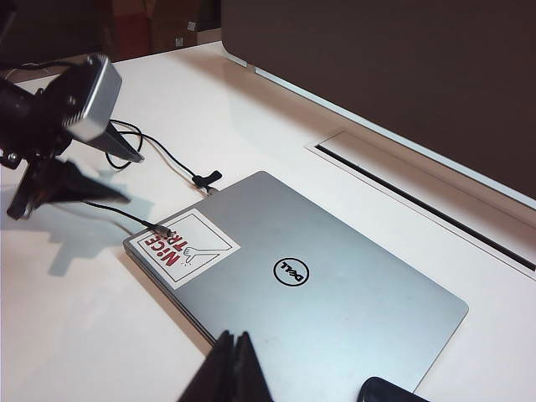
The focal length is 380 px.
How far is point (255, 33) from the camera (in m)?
0.837
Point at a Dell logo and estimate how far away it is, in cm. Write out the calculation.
Location: (291, 271)
Edge pixels: (273, 272), (308, 272)
Size in the image = 308 − 273 = 35 px
Actual size ≈ 4.0 cm
Depth = focal length × actual size / size in the image = 380 × 4.0 / 35 = 43.4 cm
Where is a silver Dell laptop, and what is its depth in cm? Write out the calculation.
Location: (336, 313)
Edge pixels: (168, 219), (418, 383)
Size in the image = √((418 − 168)² + (383 − 219)²) = 299 px
Actual size ≈ 32.0 cm
Depth = focal length × actual size / size in the image = 380 × 32.0 / 299 = 40.7 cm
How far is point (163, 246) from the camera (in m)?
0.434
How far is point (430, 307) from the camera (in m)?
0.408
